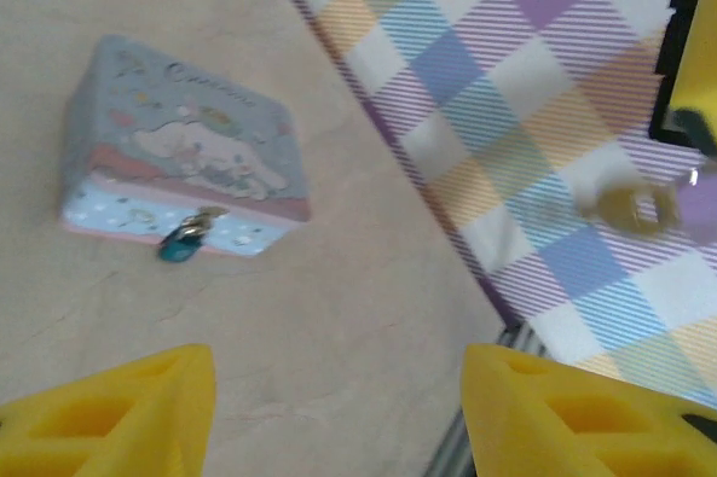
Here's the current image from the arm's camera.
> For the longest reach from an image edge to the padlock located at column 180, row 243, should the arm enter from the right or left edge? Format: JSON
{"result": "right"}
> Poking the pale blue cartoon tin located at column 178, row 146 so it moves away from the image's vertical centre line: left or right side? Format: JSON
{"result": "right"}
